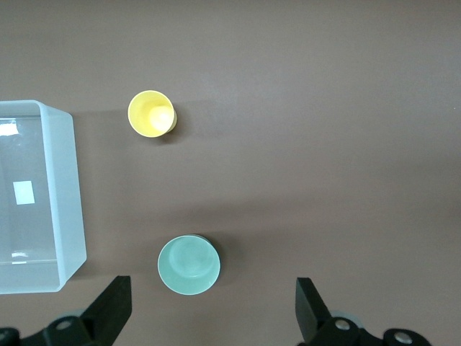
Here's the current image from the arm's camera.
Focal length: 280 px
[request] Say whether the arm needs to shift left or right to align with the yellow cup.
[reply] left
[request] Ignoring left-right and up-down, how far ahead of the fingers along the approach axis is the yellow cup (centimetres)? Number only.
[reply] 38.8
[request] What's the remaining forward stroke to the mint-green bowl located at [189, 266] (centimetres)? Number only.
[reply] 40.2
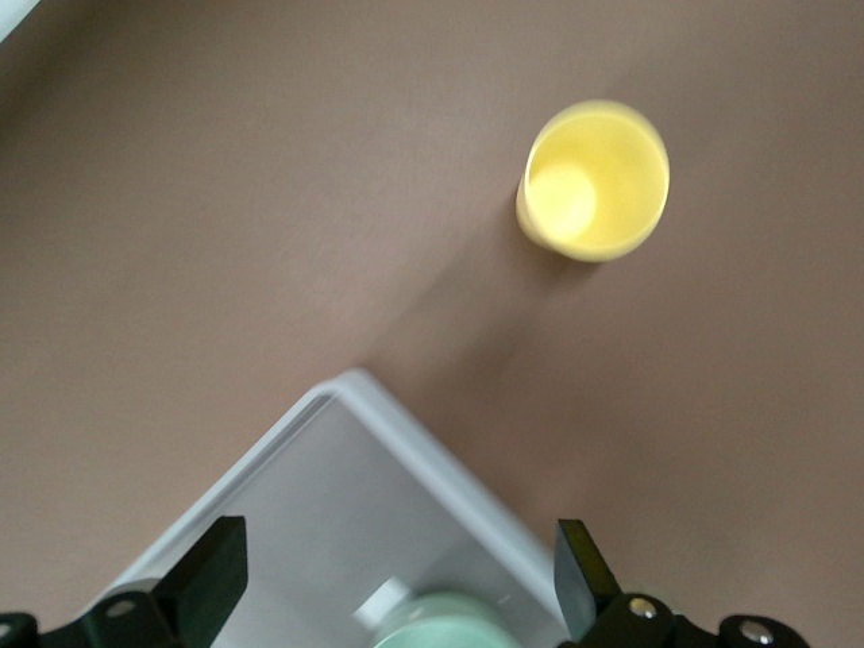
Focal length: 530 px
[request] Say whether the arm needs to shift left or right to align with the yellow cup.
[reply] right
[request] Ignoring left-right and up-down, how far ahead of the fingers along the approach axis is the yellow cup (centimetres)? Number only.
[reply] 19.5
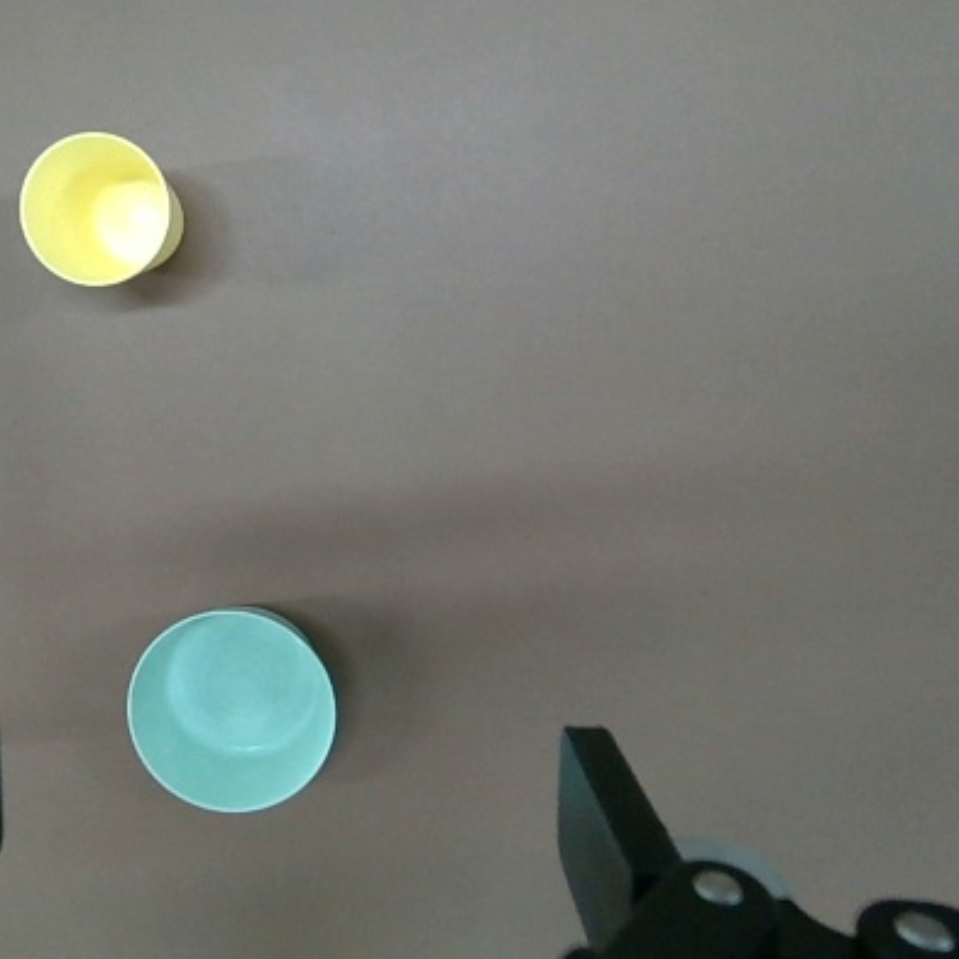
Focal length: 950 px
[request] Say whether the arm needs to shift left or right to align with the mint-green bowl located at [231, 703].
[reply] left
[request] Ignoring left-right and up-down, how far ahead of the fingers along the approach axis is the mint-green bowl (centimetres)? Number only.
[reply] 40.5
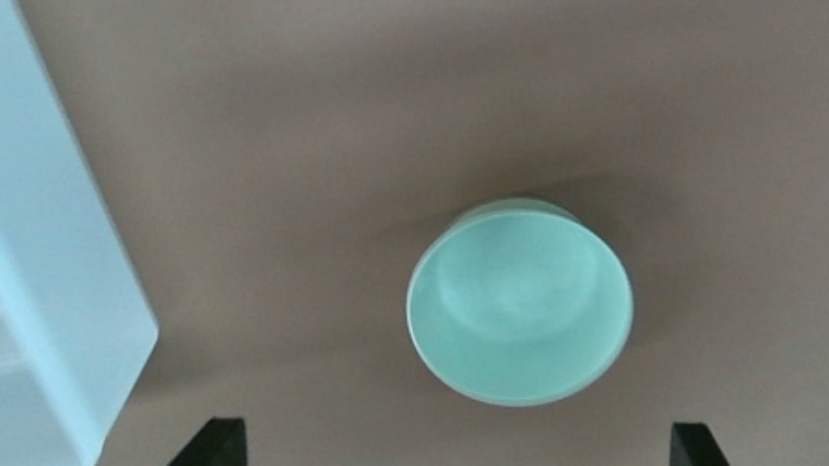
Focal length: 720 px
[request] Say whether the arm needs to shift left or right to align with the mint-green bowl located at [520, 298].
[reply] right
[request] Ignoring left-right and up-down, how far ahead of the fingers along the approach axis is the mint-green bowl (centimetres)? Number only.
[reply] 26.1
